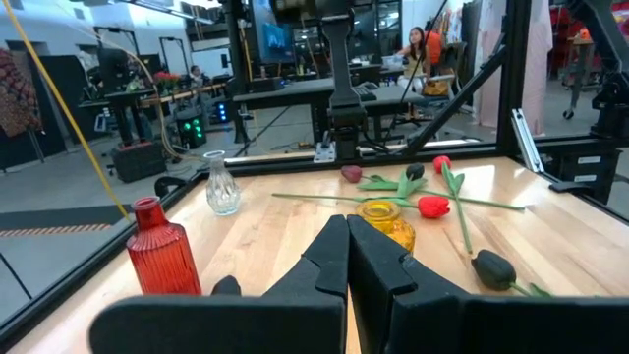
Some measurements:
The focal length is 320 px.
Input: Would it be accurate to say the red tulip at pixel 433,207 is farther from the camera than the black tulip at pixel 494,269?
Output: yes
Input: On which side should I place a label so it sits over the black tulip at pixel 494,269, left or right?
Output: right
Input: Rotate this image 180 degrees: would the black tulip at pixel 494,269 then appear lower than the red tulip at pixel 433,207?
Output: no
